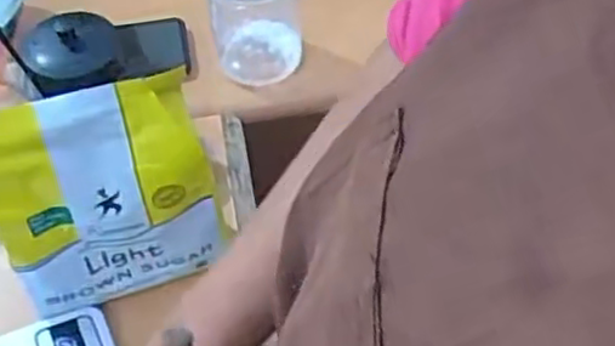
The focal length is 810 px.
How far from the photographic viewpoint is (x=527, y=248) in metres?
0.214

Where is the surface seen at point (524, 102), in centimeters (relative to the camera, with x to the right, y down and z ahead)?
(6.1, -2.0, 22.5)

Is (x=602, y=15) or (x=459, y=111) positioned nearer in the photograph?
(x=602, y=15)

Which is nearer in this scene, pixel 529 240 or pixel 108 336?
pixel 529 240

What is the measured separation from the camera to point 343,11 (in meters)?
1.002

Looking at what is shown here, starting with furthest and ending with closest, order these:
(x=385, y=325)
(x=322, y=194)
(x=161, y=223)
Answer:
1. (x=161, y=223)
2. (x=322, y=194)
3. (x=385, y=325)

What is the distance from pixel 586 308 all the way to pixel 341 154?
0.133 m

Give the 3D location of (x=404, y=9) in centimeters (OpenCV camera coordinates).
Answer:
(5.4, -9.2, 44.6)

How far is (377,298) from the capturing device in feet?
0.791

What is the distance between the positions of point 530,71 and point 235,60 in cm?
64.0

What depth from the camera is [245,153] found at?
0.787 meters

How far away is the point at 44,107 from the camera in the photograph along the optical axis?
21.85 inches

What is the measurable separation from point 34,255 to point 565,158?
483 millimetres

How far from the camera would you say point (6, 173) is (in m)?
0.559

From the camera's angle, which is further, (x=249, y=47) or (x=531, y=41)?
(x=249, y=47)

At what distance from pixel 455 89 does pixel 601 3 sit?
5.0 centimetres

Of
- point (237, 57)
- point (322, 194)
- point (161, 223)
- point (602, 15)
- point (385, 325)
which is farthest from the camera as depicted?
point (237, 57)

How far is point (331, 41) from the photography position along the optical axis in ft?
3.268

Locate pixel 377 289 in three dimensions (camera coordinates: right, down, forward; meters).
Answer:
(0.021, 0.035, 0.242)

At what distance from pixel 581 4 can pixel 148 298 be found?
0.540 metres

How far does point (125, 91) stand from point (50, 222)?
0.117 m

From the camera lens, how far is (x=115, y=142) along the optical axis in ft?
1.901

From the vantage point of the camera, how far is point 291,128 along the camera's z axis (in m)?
0.821
